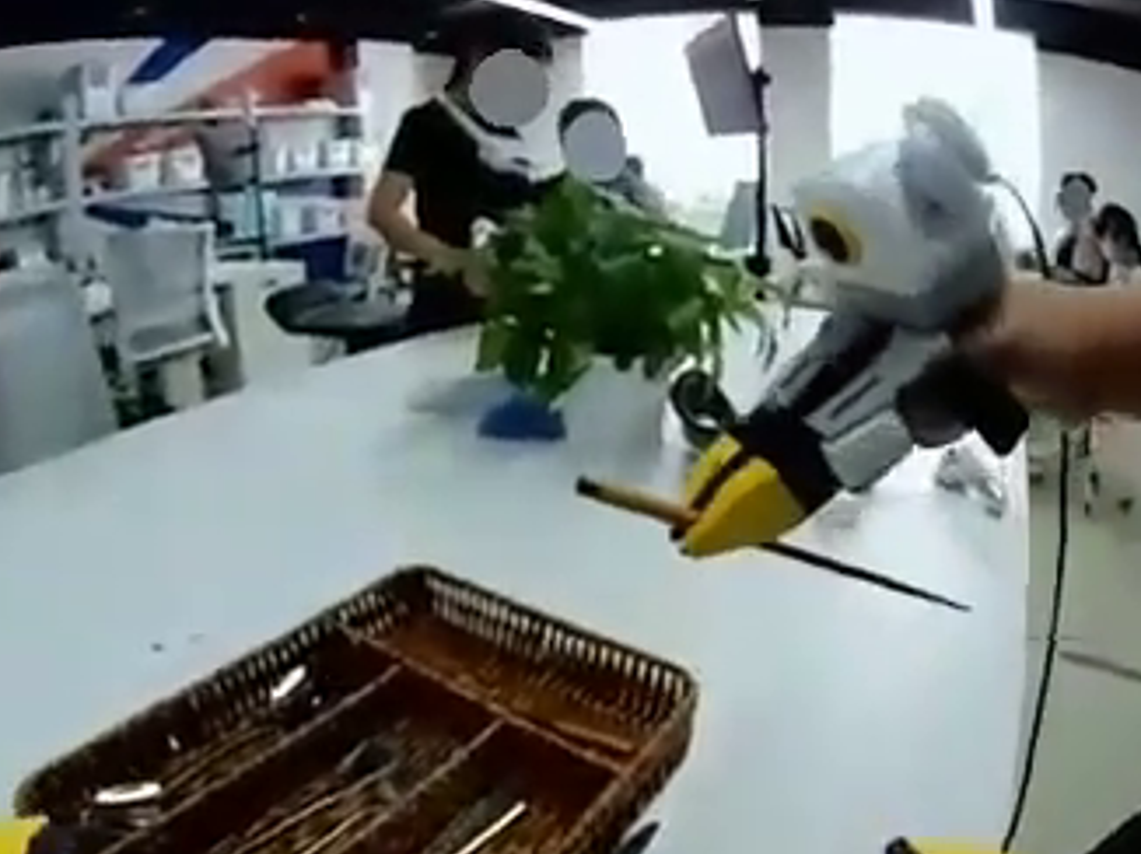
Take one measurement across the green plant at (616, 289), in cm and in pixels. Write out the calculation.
Actual span ≈ 21.5 cm
Endpoints: (573, 383), (649, 217)
Span in pixels = √((649 - 573)² + (383 - 217)²) = 183 px
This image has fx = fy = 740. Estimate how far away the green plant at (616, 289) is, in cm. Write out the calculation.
Depth = focal length × actual span / span in pixels = 740 × 21.5 / 183 = 86.9 cm
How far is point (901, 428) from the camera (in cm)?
23.6
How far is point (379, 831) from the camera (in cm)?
34.9
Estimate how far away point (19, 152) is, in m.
4.105
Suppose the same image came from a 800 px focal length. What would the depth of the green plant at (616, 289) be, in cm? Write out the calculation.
Depth = focal length × actual span / span in pixels = 800 × 21.5 / 183 = 94.0 cm
